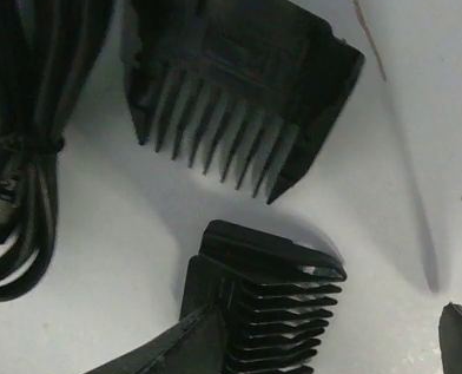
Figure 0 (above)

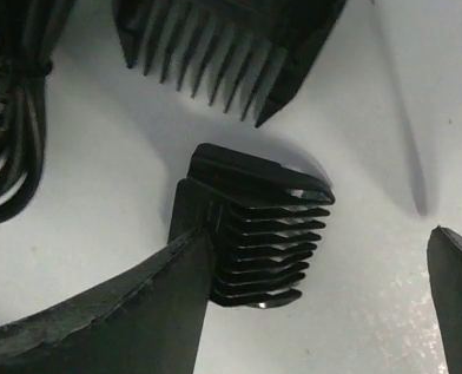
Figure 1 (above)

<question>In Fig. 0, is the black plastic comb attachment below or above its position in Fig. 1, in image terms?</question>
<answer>below</answer>
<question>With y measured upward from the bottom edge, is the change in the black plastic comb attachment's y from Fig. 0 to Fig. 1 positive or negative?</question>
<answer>positive</answer>
